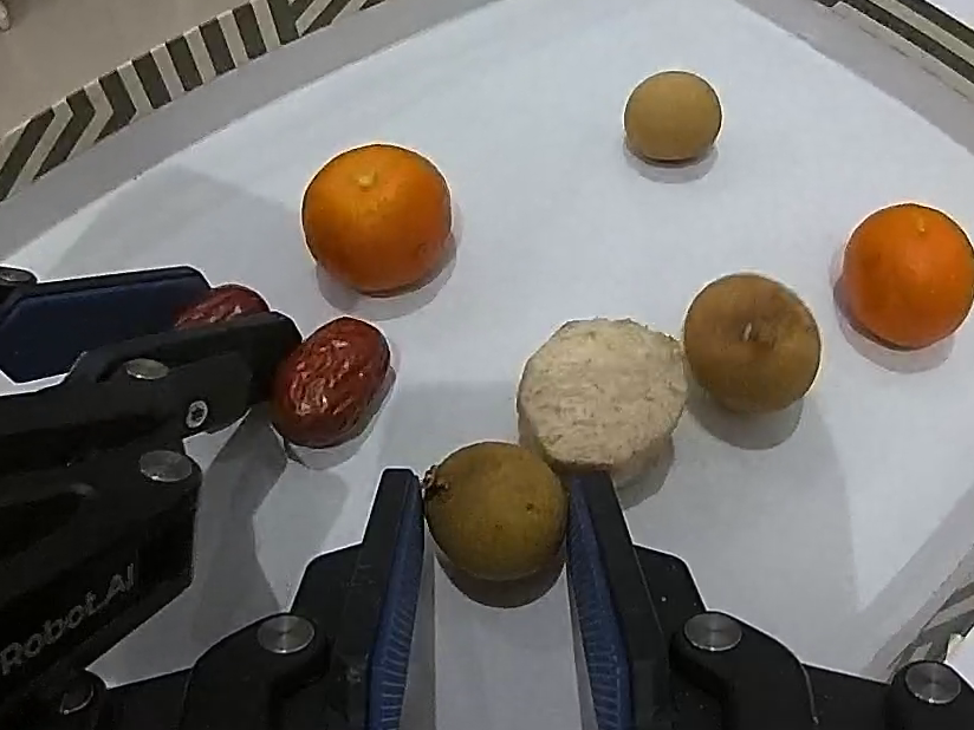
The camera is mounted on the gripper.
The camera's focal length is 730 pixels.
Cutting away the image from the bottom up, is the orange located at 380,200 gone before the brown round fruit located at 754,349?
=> No
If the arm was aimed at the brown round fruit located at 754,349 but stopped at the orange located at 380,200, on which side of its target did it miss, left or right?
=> Left
